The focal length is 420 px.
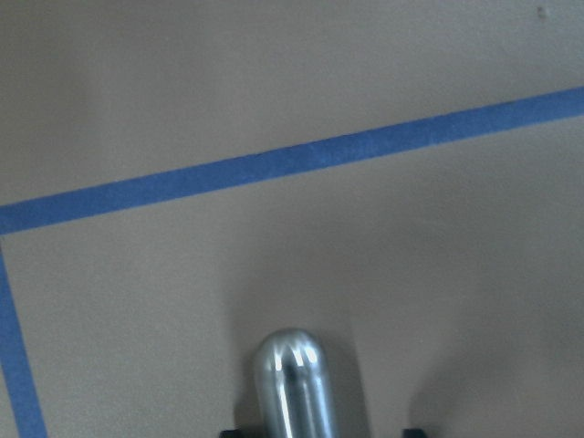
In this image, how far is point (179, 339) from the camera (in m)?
0.151

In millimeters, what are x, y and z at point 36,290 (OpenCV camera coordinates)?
(-90, 24, 149)

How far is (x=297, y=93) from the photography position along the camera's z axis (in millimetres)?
147

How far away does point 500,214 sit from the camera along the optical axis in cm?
15.1

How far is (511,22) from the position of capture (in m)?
0.147

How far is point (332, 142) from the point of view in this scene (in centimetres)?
14.8

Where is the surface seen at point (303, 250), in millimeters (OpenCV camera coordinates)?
(4, 10, 150)

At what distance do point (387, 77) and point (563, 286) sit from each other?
9.8 centimetres

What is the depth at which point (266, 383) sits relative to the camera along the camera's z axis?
0.475ft

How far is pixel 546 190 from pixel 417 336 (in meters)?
0.069

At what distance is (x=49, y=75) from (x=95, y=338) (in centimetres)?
9.3

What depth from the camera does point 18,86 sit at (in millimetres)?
145

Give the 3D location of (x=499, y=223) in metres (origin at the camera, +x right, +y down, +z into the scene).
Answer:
(0.074, 0.001, 0.151)

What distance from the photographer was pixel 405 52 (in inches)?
5.80

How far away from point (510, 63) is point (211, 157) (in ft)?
0.360

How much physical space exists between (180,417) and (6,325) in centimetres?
6.9

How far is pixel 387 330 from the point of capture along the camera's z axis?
152 millimetres

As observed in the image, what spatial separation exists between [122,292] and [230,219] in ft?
0.150
